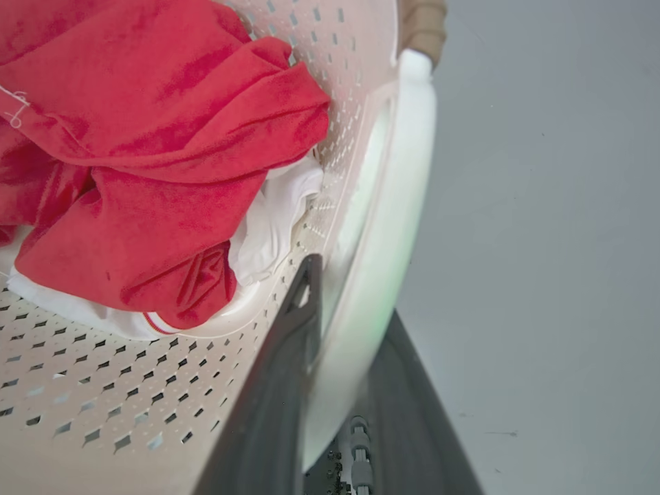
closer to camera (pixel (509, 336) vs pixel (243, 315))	Pixel (243, 315).
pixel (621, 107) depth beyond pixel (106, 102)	9 in.
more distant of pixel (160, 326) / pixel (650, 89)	Pixel (650, 89).
